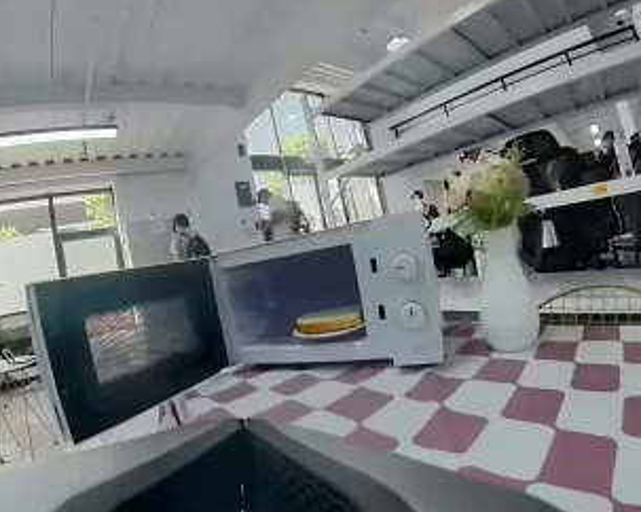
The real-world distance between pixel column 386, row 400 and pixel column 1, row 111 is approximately 3.27 m.
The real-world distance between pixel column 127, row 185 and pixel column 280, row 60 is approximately 2.58 m.
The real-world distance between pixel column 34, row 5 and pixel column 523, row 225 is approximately 3.36 m.
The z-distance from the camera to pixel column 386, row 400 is 0.43 m.
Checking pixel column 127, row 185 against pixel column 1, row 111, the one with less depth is pixel column 1, row 111.
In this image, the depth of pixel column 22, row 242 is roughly 2.80 m.
